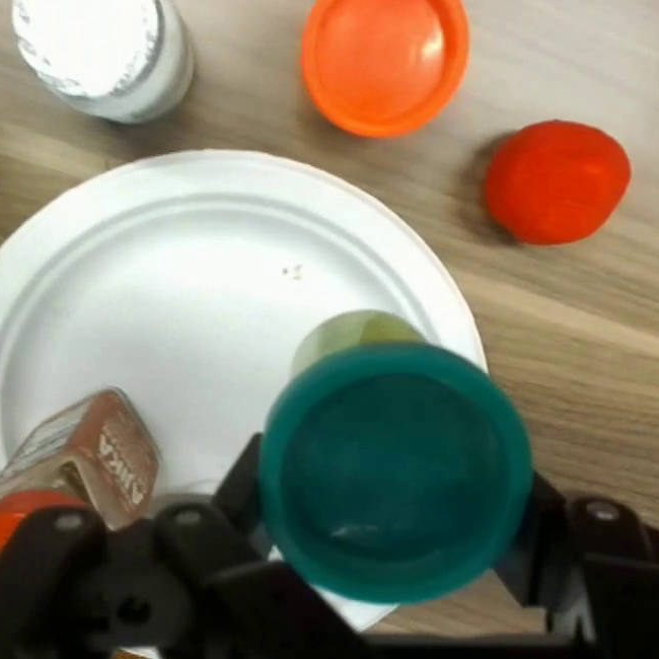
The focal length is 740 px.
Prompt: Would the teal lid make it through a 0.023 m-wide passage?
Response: No.

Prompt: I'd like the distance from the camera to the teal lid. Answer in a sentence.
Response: From the viewpoint of this photo, the teal lid is 0.152 m away.

